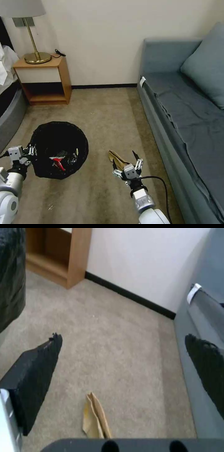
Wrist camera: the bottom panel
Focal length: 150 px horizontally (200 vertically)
Query: So how far away from us is the tan paper at (x=95, y=421) in this picture (millimeters)?
Result: 411
Query: What is the depth value of the point at (x=62, y=250) (millimeters)?
Result: 1297
Query: What's the as-the-crow-flies distance from the point at (x=54, y=419) to the tan paper at (x=95, y=421) (millimeters)?
Result: 122
Query: How far does the camera sit from the point at (x=83, y=281) (millimeters)?
Result: 1280
Query: Is the point at (x=161, y=328) less than 700 mm out from the lens? Reply YES or NO.
Result: NO.
